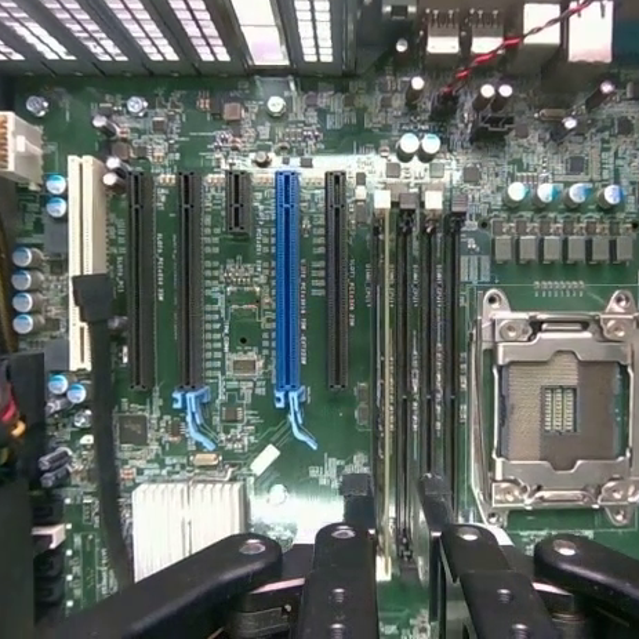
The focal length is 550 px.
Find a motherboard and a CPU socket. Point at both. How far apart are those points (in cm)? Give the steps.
Motherboard: at (387, 273), depth ≈ 23.2 cm
CPU socket: at (559, 431), depth ≈ 23.5 cm
Offset across the image ≈ 10.1 cm
Depth offset = 23.5 − 23.2 = 0.3 cm
Straight-line distance = √(offset across the image² + depth offset²) = √(10.1² + 0.3²) = 10.1 cm
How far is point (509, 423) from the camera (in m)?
0.234
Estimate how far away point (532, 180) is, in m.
0.235
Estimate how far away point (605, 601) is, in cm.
8.9
